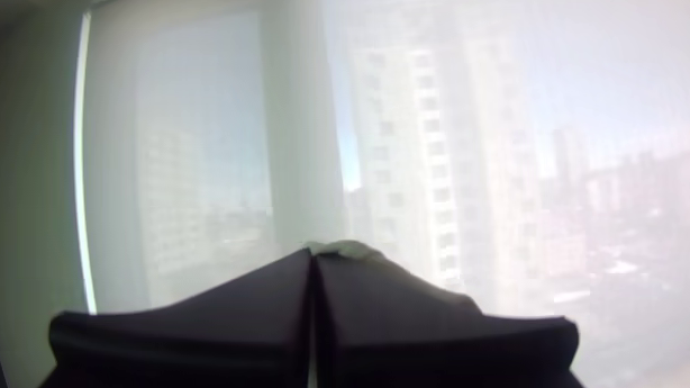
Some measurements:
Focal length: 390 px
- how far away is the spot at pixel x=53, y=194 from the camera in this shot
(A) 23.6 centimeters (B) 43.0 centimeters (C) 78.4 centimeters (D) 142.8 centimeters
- C
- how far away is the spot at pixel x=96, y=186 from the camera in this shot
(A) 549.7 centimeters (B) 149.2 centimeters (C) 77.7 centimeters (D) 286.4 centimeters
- C
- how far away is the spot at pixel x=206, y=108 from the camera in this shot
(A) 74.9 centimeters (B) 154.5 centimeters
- A
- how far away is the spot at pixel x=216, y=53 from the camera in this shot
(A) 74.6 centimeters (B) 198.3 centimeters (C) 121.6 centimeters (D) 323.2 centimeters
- A
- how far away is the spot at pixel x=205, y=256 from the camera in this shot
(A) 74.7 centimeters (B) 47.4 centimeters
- A
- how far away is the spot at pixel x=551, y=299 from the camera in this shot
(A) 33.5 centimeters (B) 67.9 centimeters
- B
